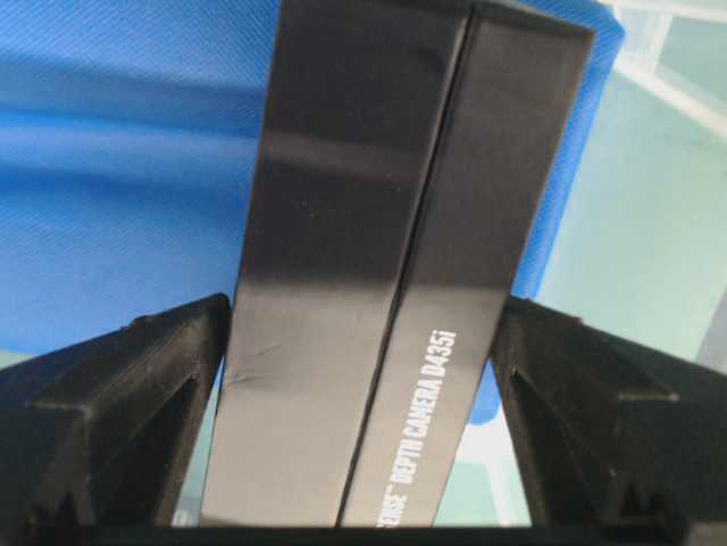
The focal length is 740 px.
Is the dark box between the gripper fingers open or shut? The box appears to be shut.
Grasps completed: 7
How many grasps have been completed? Seven grasps have been completed.
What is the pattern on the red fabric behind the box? The fabric behind the box is blue rather than red, and it shows no printed pattern.
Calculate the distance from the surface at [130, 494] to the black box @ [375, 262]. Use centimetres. 5.8 cm
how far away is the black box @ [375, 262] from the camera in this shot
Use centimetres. 13.8 cm
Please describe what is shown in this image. A dark box with white lettering lies between two black gripper fingers, with blue fabric and a pale greenish surface behind it.
